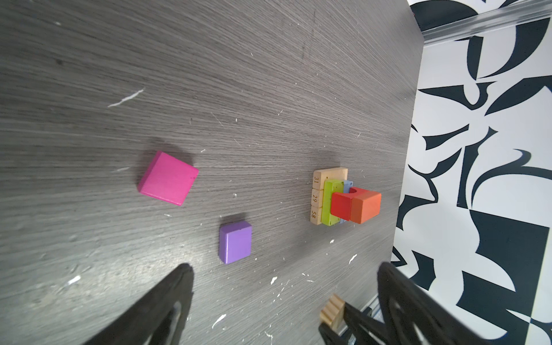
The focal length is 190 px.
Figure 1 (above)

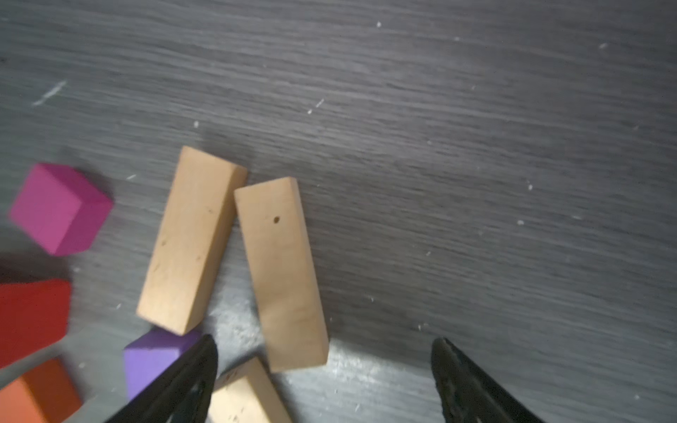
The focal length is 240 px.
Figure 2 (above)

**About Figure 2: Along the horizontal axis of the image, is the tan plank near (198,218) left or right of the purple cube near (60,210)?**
Right

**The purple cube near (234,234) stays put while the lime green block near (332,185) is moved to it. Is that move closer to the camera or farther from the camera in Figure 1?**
Closer

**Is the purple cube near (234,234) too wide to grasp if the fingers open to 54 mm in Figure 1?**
No

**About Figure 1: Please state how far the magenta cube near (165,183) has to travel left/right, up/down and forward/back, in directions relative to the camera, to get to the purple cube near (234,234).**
Right: 39 mm, down: 49 mm, forward: 45 mm

